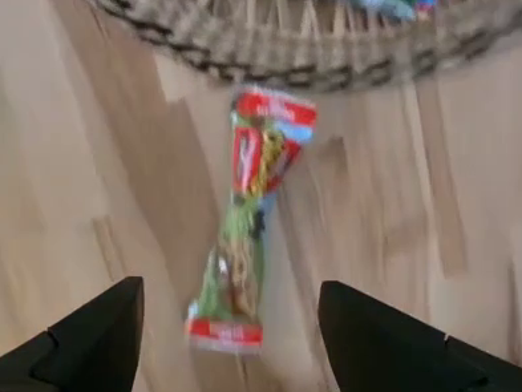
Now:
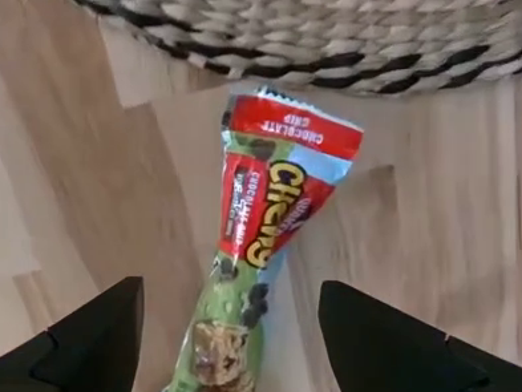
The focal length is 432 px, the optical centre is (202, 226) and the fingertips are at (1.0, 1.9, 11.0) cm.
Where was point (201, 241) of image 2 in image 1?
[218, 190]
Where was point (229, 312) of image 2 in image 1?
[240, 230]
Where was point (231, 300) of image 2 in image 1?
[241, 221]
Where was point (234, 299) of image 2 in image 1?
[244, 220]
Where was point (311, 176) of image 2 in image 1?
[288, 138]
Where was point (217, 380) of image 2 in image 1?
[233, 283]
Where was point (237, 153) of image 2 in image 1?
[241, 125]
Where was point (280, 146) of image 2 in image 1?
[268, 122]
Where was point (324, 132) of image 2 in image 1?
[294, 110]
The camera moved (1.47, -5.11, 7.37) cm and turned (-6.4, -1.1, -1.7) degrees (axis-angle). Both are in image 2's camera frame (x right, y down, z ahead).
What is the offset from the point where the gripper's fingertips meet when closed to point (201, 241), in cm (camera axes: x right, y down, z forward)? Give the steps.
Same point in image 1: (218, 190)
Lens distortion: small
Corrected for the turn = (218, 190) rotated by (6.4, 1.1, 1.7) degrees = (228, 141)
Shift in y = 141 - 241 = -100 px
Pixels from centre = 141 - 226 = -85 px
Depth = (focal length · move down - pixels from centre · move ahead) / shift = (432 · (-5.11) - (-85) · 7.37) / (-100) = (-2207.52 - (-626.45)) / (-100) = -1581.07 / (-100) = 15.8 cm
Right of the camera = (x - centre x) · depth / focal length = (201 - 202) · 15.8 / 432 = 0.0 cm
Down from the camera = (y - centre y) · depth / focal length = (241 - 226) · 15.8 / 432 = 0.5 cm
From the fingertips = (right, down, depth) - fingertips = (0.0, 0.5, 15.8) - (1.0, 1.9, 11.0) = (-1.0, -1.4, 4.8) cm
Would closing now pinch that exact spot? no
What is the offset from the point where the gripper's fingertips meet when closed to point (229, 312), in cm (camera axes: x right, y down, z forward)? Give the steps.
Same point in image 1: (240, 230)
Lens distortion: small
Corrected for the turn = (240, 230) rotated by (6.4, 1.1, 1.7) degrees = (249, 183)
Shift in y = 183 - 312 = -129 px
Pixels from centre = 183 - 226 = -43 px
Depth = (focal length · move down - pixels from centre · move ahead) / shift = (432 · (-5.11) - (-43) · 7.37) / (-129) = (-2207.52 - (-316.91)) / (-129) = -1890.61 / (-129) = 14.7 cm
Right of the camera = (x - centre x) · depth / focal length = (229 - 202) · 14.7 / 432 = 0.9 cm
Down from the camera = (y - centre y) · depth / focal length = (312 - 226) · 14.7 / 432 = 2.9 cm
From the fingertips = (right, down, depth) - fingertips = (0.9, 2.9, 14.7) - (1.0, 1.9, 11.0) = (-0.1, 1.0, 3.7) cm
Would closing now pinch that exact spot? no
